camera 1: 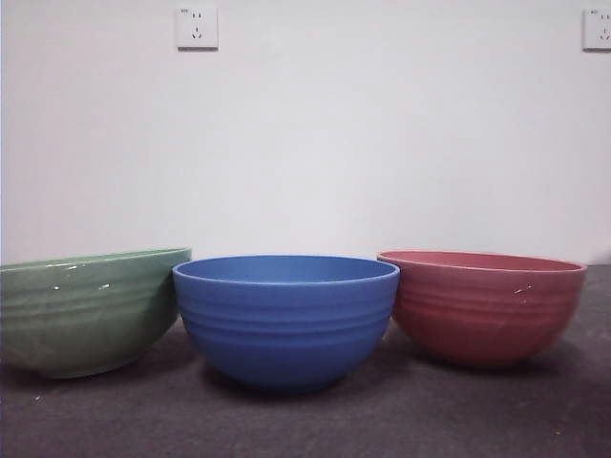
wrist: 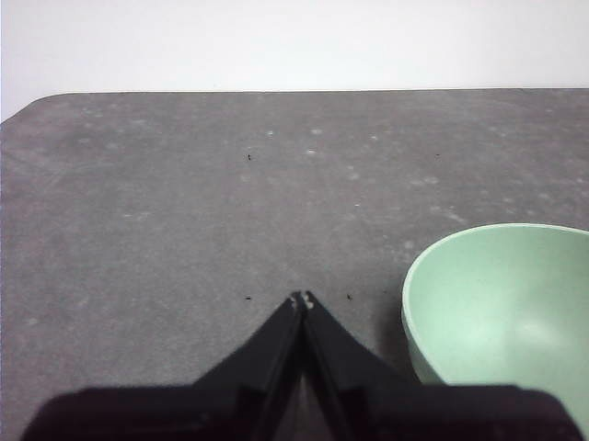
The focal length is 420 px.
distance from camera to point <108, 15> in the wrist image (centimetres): 67.8
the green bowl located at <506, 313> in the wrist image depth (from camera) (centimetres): 26.8
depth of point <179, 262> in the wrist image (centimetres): 33.9
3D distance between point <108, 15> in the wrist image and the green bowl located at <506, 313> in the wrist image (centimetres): 72.0
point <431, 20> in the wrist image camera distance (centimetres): 73.4
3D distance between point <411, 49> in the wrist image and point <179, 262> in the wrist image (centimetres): 61.9
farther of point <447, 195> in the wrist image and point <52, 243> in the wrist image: point <447, 195> in the wrist image
